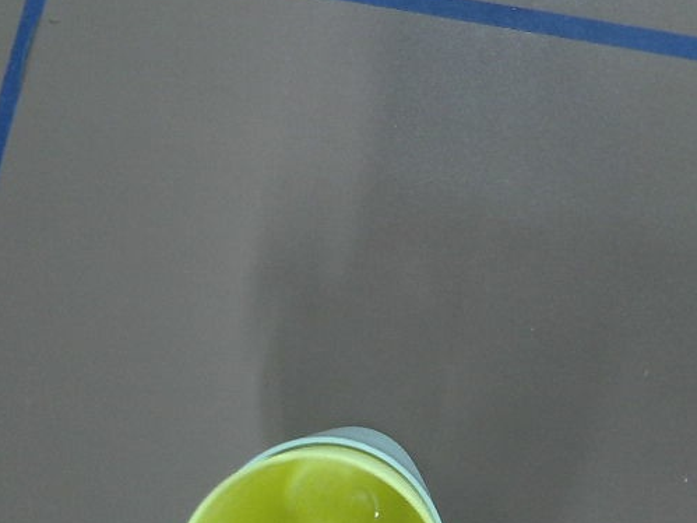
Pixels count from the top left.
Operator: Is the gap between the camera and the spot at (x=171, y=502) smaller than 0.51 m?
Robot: Yes.
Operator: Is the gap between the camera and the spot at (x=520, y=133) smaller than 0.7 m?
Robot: Yes.
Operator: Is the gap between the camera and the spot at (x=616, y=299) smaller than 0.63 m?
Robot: Yes.
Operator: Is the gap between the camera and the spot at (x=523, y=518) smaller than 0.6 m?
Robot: Yes.
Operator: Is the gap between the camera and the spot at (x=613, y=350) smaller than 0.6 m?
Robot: Yes.
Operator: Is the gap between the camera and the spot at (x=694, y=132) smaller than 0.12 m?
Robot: No.
